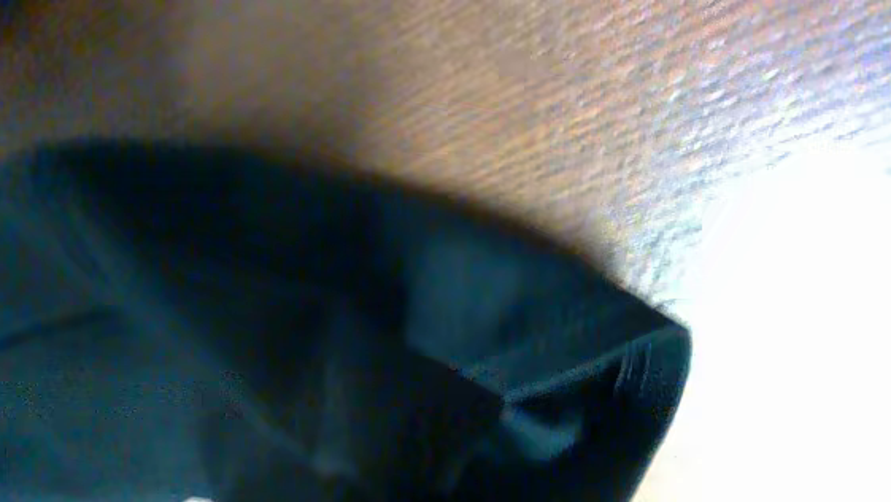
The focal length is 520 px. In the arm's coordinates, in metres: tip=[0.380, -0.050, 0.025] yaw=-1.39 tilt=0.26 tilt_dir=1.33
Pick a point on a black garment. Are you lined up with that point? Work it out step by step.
Black garment: at (229, 328)
Spot straight below the gripper: (421, 392)
Gap right in the image ~ -0.046 m
Gap up in the image ~ 0.013 m
Image right, in the arm's axes = (cos(yaw), sin(yaw)) = (cos(-1.39), sin(-1.39)) = (0.180, -0.984)
Image up, in the arm's axes = (-sin(yaw), cos(yaw)) = (0.984, 0.180)
Move = gap right * image right + gap up * image up = -0.046 * (0.180, -0.984) + 0.013 * (0.984, 0.180) = (0.005, 0.048) m
Goal = tip + move = (0.380, -0.050) + (0.005, 0.048) = (0.385, -0.002) m
Length of the move = sqrt(0.005**2 + 0.048**2) = 0.048 m
Lined up (within 0.02 m)? 0.048 >= 0.02, so no
